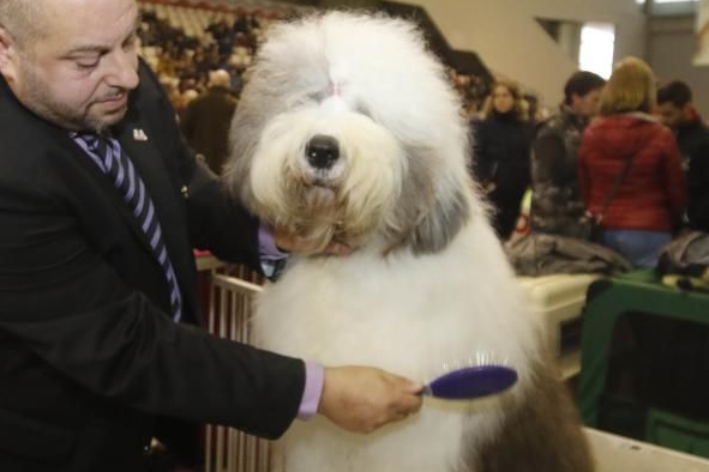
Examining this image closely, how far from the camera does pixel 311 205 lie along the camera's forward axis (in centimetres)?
131

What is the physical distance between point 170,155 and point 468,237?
0.58m

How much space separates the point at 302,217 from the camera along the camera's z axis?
4.40ft

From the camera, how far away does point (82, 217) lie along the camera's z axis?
1272 mm

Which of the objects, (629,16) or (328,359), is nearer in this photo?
(328,359)

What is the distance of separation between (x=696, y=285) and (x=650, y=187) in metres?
0.86

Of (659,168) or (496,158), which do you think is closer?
(659,168)

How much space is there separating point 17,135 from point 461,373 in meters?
0.73

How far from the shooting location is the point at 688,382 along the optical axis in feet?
11.4

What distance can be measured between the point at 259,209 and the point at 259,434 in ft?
1.16

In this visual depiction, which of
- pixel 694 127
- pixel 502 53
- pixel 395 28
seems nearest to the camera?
pixel 395 28

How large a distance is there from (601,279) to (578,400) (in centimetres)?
53

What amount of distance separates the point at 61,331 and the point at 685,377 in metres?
2.86

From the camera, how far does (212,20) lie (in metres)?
14.2

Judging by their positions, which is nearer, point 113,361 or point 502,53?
point 113,361

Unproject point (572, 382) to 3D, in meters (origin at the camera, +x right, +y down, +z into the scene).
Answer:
(1.02, 0.69, 4.16)

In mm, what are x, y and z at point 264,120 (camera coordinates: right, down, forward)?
(-144, -184, 1404)

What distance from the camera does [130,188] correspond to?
55.0 inches

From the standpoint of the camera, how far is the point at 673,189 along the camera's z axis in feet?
13.9

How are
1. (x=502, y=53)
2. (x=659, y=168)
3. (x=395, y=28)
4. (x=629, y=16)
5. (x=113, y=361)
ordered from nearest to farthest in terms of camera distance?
1. (x=113, y=361)
2. (x=395, y=28)
3. (x=659, y=168)
4. (x=502, y=53)
5. (x=629, y=16)

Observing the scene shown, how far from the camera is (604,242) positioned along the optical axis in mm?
4392

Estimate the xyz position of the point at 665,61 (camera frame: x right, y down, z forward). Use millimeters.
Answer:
(7800, -4379, 23011)

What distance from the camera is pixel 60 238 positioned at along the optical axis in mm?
1217
